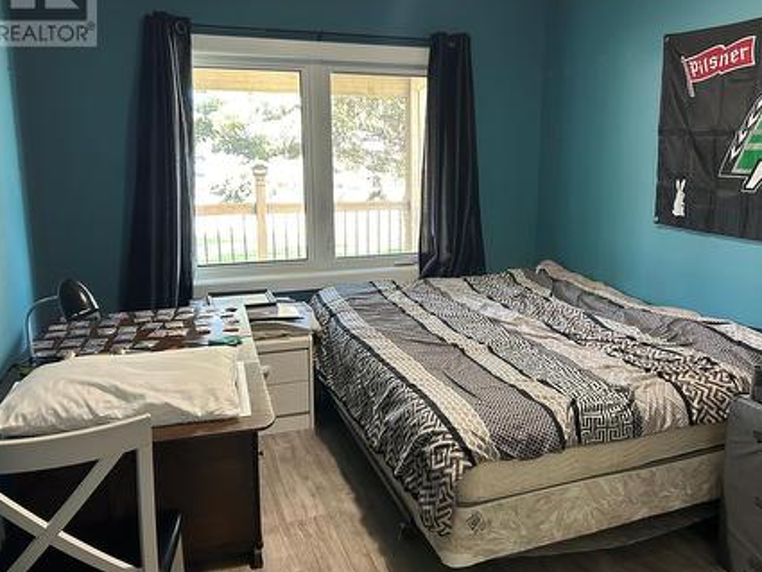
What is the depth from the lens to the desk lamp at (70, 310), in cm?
231.2
